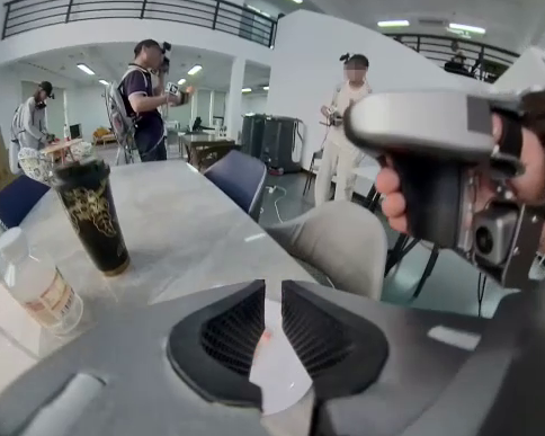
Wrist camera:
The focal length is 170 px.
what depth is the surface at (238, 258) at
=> Approximately 0.32 m
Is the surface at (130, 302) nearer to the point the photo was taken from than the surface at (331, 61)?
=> Yes
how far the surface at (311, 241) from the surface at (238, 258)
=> Approximately 0.33 m
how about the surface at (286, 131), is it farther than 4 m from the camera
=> No
